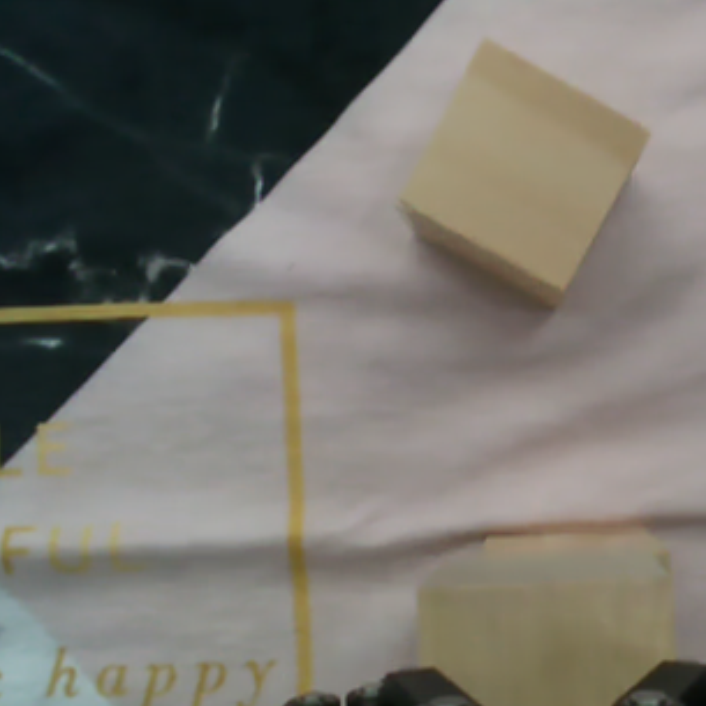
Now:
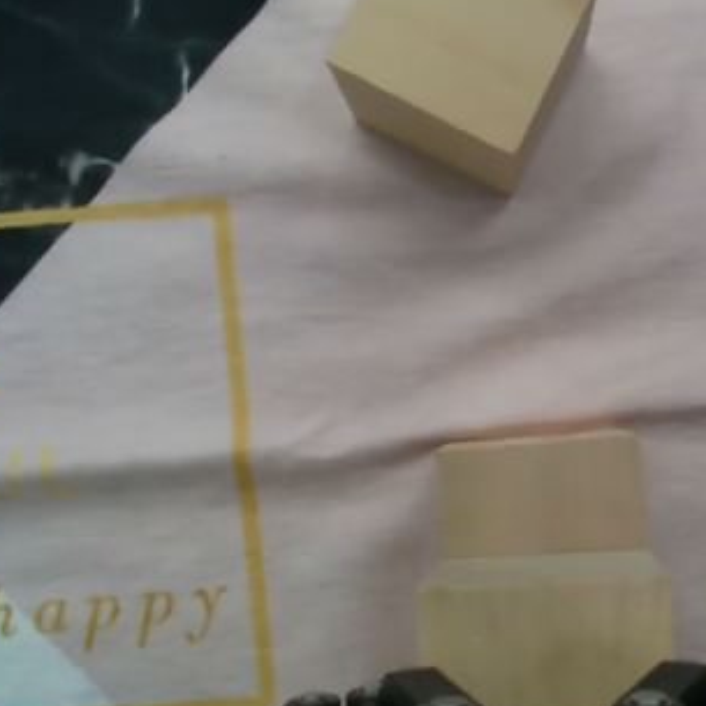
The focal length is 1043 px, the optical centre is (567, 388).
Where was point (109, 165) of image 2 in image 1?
[185, 266]
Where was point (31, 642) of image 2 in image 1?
[92, 703]
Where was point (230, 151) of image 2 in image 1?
[297, 255]
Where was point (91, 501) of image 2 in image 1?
[154, 576]
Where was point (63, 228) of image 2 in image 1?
[139, 321]
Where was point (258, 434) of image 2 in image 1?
[312, 520]
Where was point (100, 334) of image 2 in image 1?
[170, 421]
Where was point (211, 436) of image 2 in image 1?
[267, 521]
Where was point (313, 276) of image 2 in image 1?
[369, 375]
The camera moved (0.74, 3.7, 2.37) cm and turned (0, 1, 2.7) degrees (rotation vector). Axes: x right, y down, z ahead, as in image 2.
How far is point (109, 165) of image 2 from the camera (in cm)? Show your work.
In image 1: (185, 266)
Lens distortion: small
With the camera's turn undone = (185, 266) rotated by (0, -1, -2.7) degrees = (159, 284)
Parallax in y = 284 - 165 = 119 px
Pixels from centre = 284 - 388 = -104 px
Depth = (focal length * move down - pixels from centre * move ahead) / parallax = (1043 * 3.7 - (-104) * 2.37) / 119 = (3859.1 - (-246.48)) / 119 = 4105.58 / 119 = 34.5 cm
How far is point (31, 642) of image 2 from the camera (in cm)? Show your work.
In image 1: (92, 703)
Lens distortion: small
With the camera's turn undone = (92, 703) rotated by (0, -1, -2.7) degrees = (85, 728)
Parallax in y = 728 - 642 = 86 px
Pixels from centre = 728 - 388 = 340 px
Depth = (focal length * move down - pixels from centre * move ahead) / parallax = (1043 * 3.7 - 340 * 2.37) / 86 = (3859.1 - 805.8) / 86 = 3053.3 / 86 = 35.5 cm
